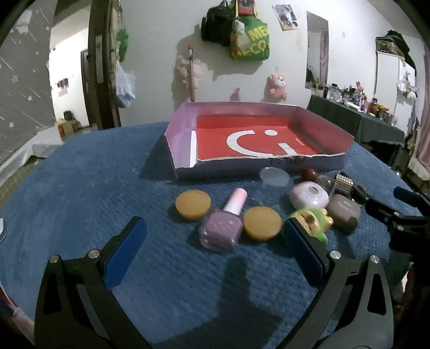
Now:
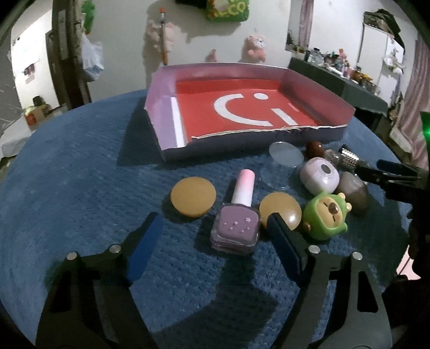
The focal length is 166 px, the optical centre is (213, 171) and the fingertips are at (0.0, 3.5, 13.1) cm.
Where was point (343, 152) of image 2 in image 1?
[338, 177]
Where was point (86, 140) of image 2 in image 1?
[115, 156]
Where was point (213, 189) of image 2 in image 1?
[209, 200]
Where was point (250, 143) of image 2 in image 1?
[248, 169]
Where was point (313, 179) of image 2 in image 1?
[299, 198]
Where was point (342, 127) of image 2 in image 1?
[339, 155]
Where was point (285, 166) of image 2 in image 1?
[273, 187]
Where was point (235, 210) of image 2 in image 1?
[221, 215]
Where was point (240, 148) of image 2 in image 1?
[240, 173]
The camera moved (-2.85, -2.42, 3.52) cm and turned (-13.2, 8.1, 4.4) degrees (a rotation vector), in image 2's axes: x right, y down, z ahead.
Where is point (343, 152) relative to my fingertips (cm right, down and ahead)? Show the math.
In image 1: (338, 177)
Lens distortion: too large to triangulate
Estimated depth ≈ 17.6 cm
Right of the camera ≈ 18.0 cm
Down from the camera ≈ -2.6 cm
Offset = (right, down, depth) - fingertips = (18.0, -2.6, 17.6) - (0.0, 3.5, 13.1) = (18.0, -6.1, 4.5) cm
Would the fingertips close on that exact spot? no
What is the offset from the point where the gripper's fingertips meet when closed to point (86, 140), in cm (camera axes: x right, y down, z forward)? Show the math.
In image 1: (115, 156)
Lens distortion: too large to triangulate
Estimated depth ≈ 21.5 cm
Right of the camera ≈ -21.3 cm
Down from the camera ≈ -5.2 cm
Offset = (right, down, depth) - fingertips = (-21.3, -5.2, 21.5) - (0.0, 3.5, 13.1) = (-21.3, -8.7, 8.4) cm
Would the fingertips close on that exact spot? no
